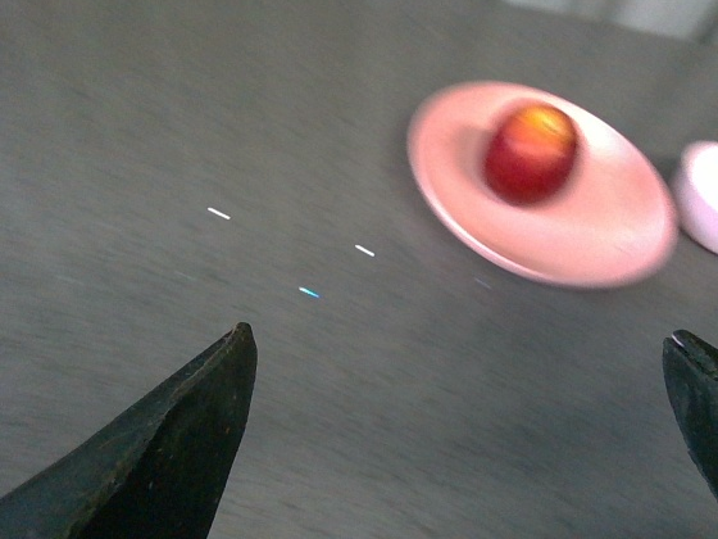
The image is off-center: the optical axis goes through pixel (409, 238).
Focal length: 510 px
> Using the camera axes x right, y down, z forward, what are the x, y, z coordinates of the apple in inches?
3.6, -2.7, 14.8
